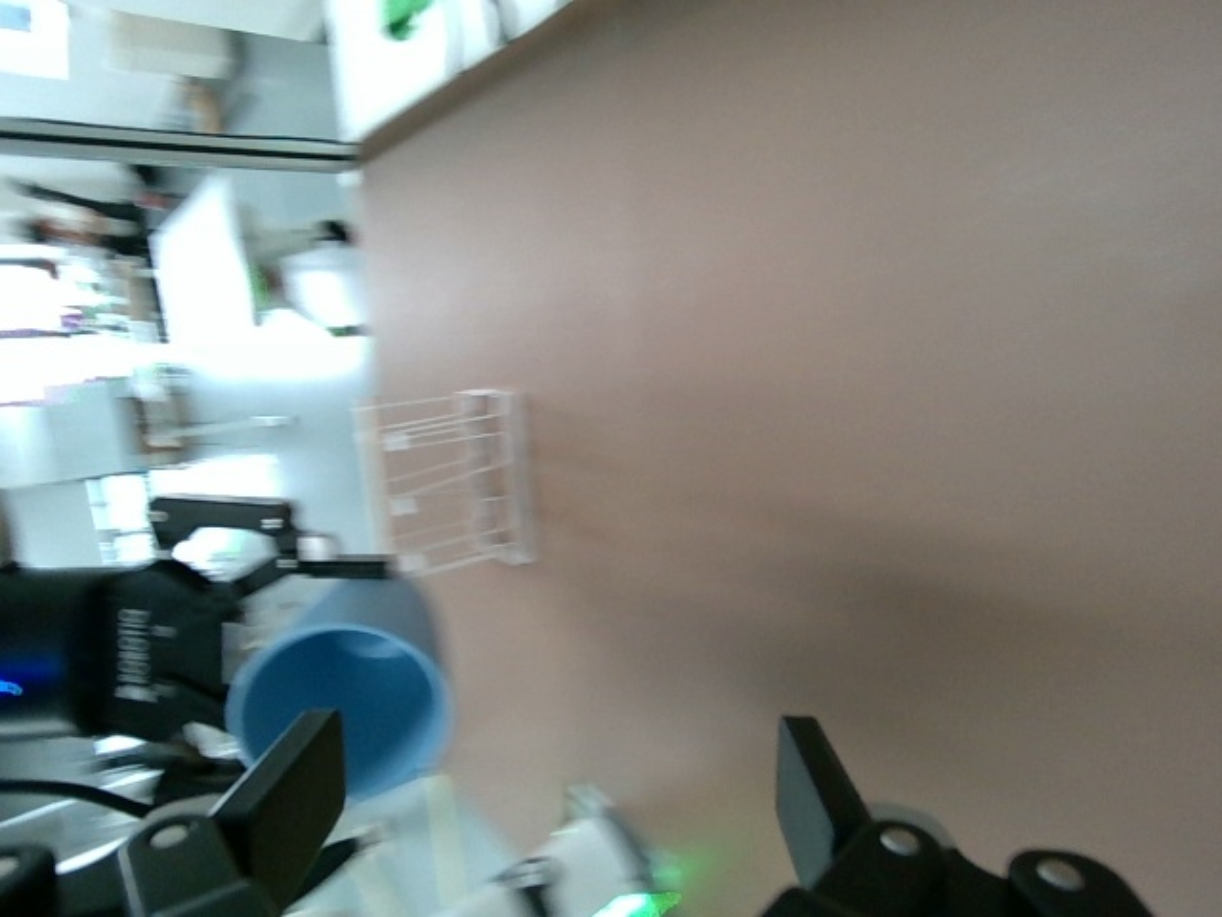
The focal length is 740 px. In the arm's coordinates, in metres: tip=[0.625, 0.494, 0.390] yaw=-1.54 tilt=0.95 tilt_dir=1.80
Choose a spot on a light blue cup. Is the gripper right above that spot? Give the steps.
Light blue cup: pixel (358, 654)
Going straight down, the gripper lands at: (1183, 449)
Error right in the image ≈ -0.165 m
Error up in the image ≈ -0.058 m
Image right, in the arm's axes = (cos(yaw), sin(yaw)) = (cos(-1.54), sin(-1.54)) = (0.031, -1.000)
Image up, in the arm's axes = (-sin(yaw), cos(yaw)) = (1.000, 0.031)
Move = error right × image right + error up × image up = -0.165 × (0.031, -1.000) + (-0.058) × (1.000, 0.031) = (-0.063, 0.163) m
Target = tip + move = (0.625, 0.494) + (-0.063, 0.163) = (0.562, 0.657) m
Distance to move = √((-0.063)² + 0.163²) = 0.175 m
Lined up (within 0.02 m)? 0.175 ≥ 0.02, so no
